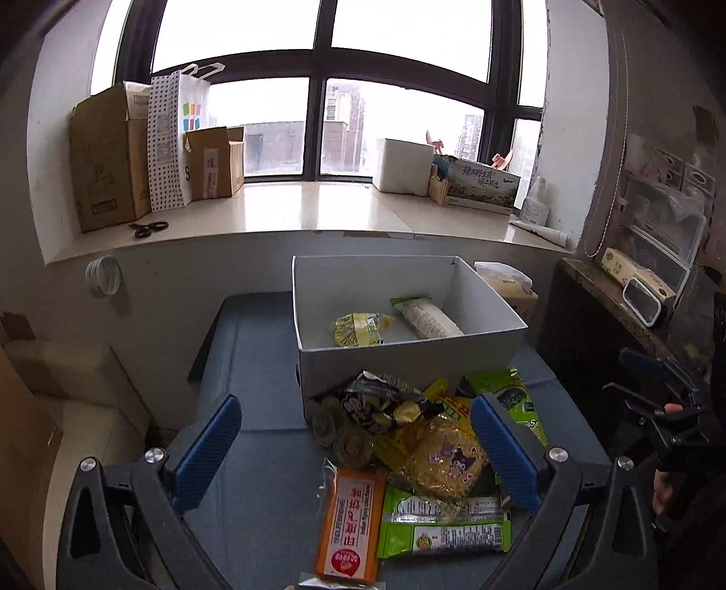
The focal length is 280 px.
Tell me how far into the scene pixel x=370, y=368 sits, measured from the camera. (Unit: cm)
Close to 28.2 centimeters.
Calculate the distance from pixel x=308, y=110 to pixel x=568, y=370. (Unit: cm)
About 153.9 centimeters apart.
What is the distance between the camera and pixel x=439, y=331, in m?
0.405 meters, roughly.
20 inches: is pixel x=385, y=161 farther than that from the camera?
yes
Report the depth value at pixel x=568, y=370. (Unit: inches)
Maybe 40.4 inches.
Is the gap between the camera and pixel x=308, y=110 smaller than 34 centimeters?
no
